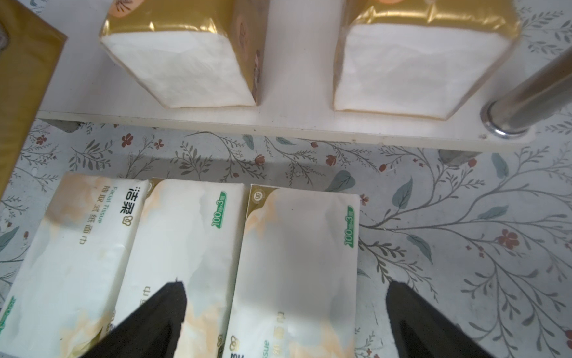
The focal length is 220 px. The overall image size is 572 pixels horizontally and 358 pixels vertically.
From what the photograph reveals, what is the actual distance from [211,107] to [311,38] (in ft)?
0.360

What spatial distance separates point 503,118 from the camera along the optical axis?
0.490 ft

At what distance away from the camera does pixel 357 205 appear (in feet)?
0.552

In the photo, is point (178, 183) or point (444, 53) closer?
point (444, 53)

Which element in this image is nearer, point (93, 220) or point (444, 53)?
point (444, 53)

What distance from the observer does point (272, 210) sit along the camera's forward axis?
0.169 m

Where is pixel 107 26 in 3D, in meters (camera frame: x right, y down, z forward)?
(-0.105, -0.084, 0.125)

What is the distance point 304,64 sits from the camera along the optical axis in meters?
0.193

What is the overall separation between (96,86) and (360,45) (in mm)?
255

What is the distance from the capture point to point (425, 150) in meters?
0.226

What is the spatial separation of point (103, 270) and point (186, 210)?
76mm

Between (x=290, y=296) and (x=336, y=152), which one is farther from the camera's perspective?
(x=336, y=152)

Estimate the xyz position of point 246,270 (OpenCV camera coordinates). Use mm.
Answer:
(-28, 62, 160)

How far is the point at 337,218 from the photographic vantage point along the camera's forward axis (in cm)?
16.3

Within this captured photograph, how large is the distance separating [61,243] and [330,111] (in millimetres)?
244

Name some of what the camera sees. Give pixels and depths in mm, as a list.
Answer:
- chrome shelf leg (533, 92): 128 mm

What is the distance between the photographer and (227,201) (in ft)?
0.584

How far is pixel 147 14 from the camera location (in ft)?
0.400
